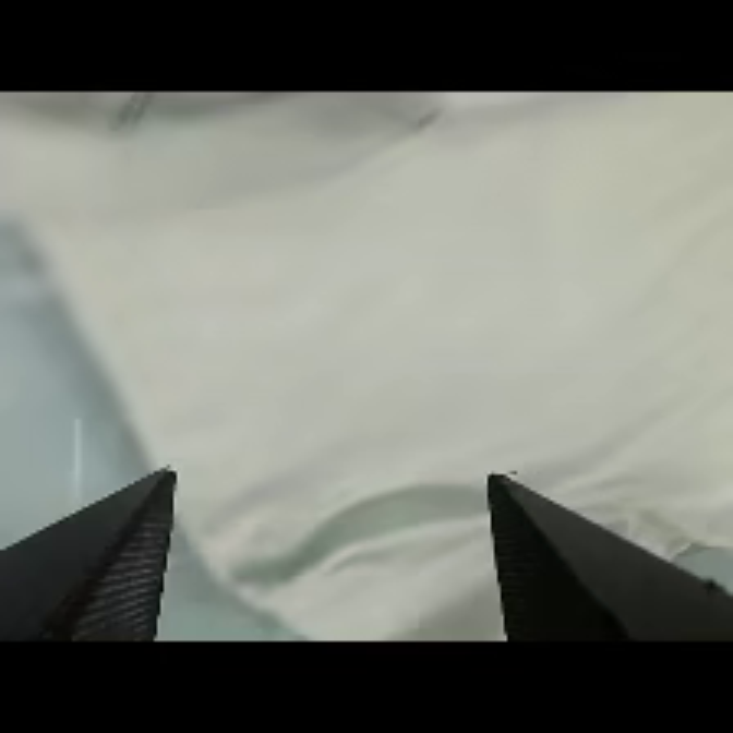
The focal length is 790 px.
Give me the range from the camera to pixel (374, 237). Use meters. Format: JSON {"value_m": 0.217}
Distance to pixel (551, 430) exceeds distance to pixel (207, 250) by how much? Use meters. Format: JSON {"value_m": 0.093}
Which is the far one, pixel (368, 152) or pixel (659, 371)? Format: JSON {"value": "pixel (659, 371)"}
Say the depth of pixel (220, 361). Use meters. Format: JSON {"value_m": 0.228}
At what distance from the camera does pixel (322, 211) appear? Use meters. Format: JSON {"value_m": 0.207}
